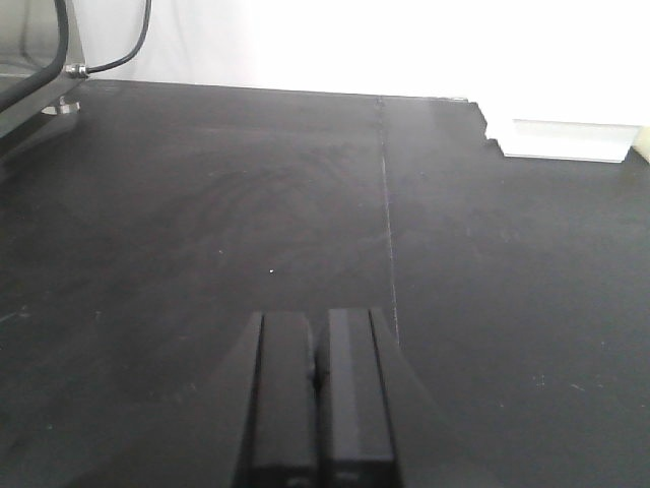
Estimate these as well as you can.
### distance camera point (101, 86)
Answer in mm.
740 millimetres

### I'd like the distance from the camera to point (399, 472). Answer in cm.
6.5 centimetres

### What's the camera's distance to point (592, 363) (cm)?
31.7 centimetres

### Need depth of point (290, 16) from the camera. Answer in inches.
28.0 inches

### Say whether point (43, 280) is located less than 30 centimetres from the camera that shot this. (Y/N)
N

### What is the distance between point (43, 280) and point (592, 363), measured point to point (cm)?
38.1 centimetres

